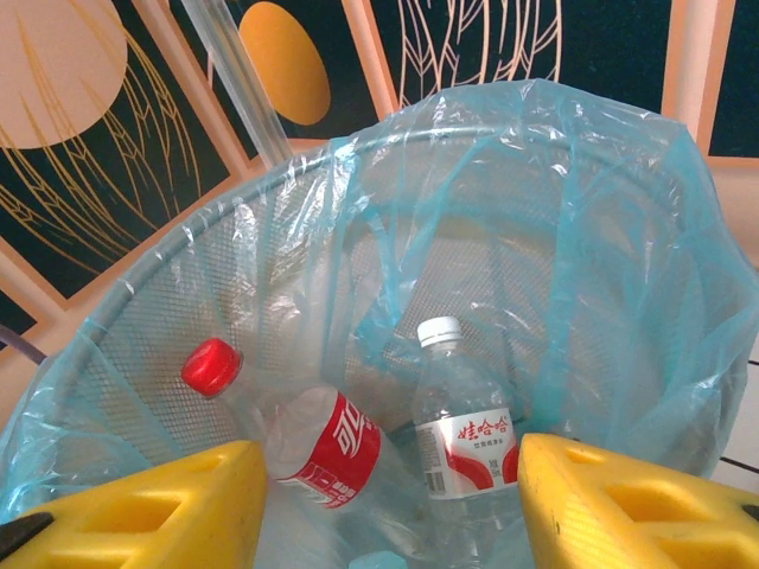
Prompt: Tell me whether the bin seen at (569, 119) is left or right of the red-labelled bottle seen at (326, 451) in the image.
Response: right

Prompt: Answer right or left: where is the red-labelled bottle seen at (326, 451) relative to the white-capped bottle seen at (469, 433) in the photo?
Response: left

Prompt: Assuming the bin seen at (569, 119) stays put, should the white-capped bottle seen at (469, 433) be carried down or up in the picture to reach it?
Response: up

